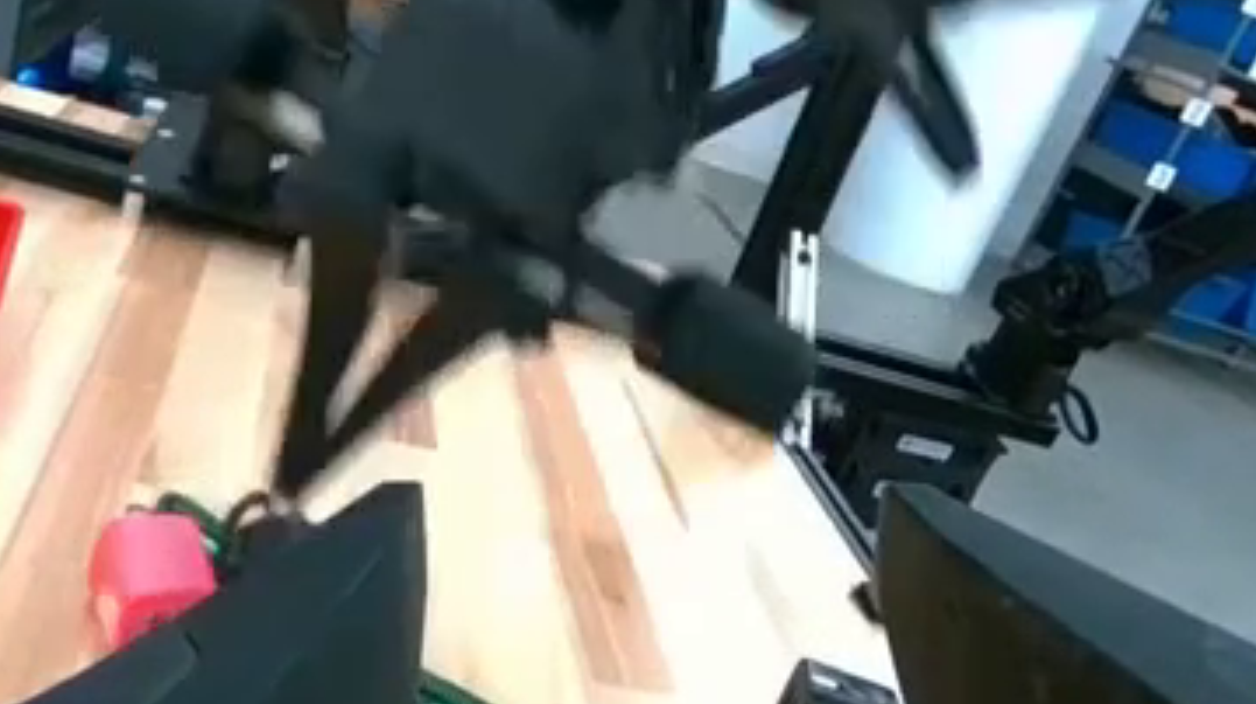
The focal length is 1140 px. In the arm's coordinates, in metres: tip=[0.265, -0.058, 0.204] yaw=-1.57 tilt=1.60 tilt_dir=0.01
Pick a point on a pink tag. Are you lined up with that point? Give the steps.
Pink tag: pixel (159, 562)
Going straight down, the gripper lands: below the picture
Error right in the picture ≈ -0.087 m
Error up in the picture ≈ 0.229 m
Picture right, in the arm's axes = (cos(yaw), sin(yaw)) = (cos(-1.57), sin(-1.57)) = (0.001, -1.000)
Picture up, in the arm's axes = (-sin(yaw), cos(yaw)) = (1.000, 0.001)
Move = error right × picture right + error up × picture up = -0.087 × (0.001, -1.000) + 0.229 × (1.000, 0.001) = (0.229, 0.087) m
New position = tip + move = (0.265, -0.058) + (0.229, 0.087) = (0.494, 0.029) m
Distance to move = √(0.229² + 0.087²) = 0.245 m
Lined up (within 0.02 m)? 0.245 ≥ 0.02, so no
